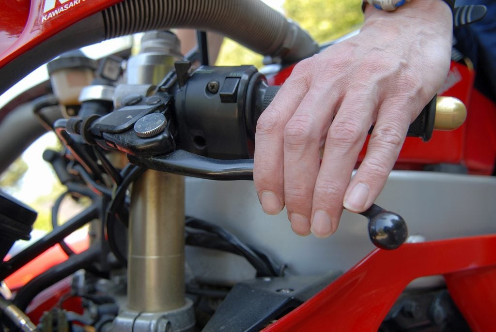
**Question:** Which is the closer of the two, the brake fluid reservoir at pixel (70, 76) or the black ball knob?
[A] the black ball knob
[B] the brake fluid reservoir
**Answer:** [A] the black ball knob

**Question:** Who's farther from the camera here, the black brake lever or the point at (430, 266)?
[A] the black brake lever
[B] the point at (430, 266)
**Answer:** [B] the point at (430, 266)

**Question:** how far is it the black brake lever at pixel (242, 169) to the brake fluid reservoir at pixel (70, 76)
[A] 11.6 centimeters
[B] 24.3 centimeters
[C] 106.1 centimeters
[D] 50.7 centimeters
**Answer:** [B] 24.3 centimeters

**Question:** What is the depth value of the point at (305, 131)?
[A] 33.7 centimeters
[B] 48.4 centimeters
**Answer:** [A] 33.7 centimeters

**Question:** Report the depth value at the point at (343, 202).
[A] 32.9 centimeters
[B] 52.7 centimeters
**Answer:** [A] 32.9 centimeters

